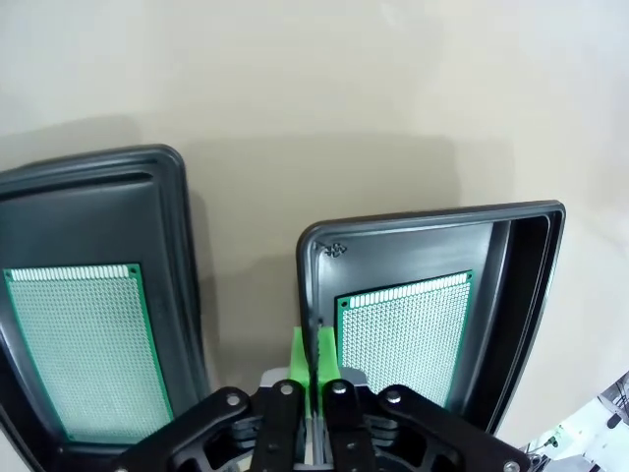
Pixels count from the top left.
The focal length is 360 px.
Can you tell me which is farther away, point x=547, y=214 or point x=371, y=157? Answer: Point x=371, y=157.
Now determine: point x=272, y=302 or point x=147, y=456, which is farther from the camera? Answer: Point x=272, y=302.
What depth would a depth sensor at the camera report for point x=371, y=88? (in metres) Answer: Approximately 0.159 meters.
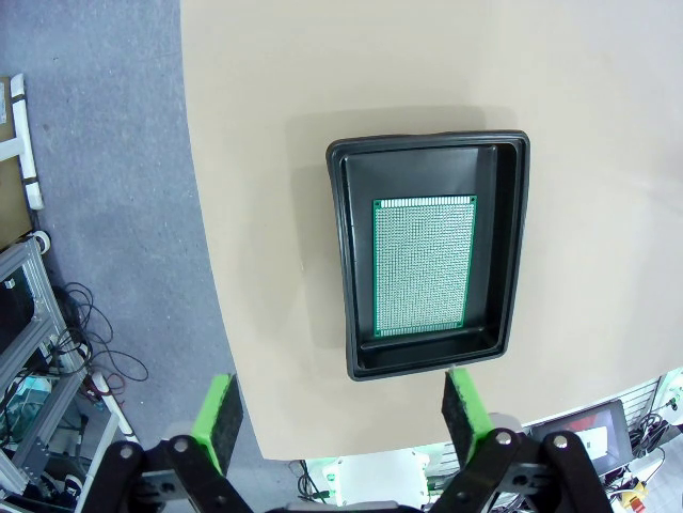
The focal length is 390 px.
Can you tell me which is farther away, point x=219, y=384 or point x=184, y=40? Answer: Point x=184, y=40.
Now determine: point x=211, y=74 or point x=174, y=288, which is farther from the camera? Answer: Point x=174, y=288.
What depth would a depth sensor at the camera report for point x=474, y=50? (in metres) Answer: Approximately 0.231 meters.
